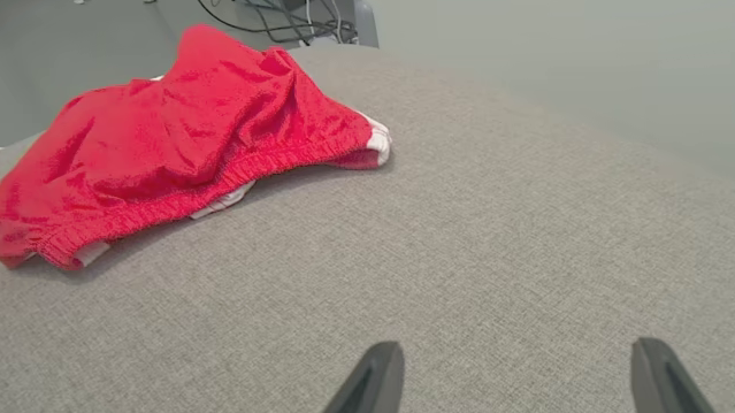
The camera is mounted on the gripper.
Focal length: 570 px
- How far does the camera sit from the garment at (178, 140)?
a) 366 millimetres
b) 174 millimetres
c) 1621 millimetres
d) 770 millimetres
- a
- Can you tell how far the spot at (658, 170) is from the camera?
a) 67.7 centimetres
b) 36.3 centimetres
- b
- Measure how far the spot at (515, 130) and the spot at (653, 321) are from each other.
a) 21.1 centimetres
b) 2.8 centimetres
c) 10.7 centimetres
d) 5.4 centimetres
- a
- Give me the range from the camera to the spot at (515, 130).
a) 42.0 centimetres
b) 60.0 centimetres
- a
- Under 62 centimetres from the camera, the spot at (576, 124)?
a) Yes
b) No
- a
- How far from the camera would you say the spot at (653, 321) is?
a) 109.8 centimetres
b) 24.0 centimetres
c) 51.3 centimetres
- b
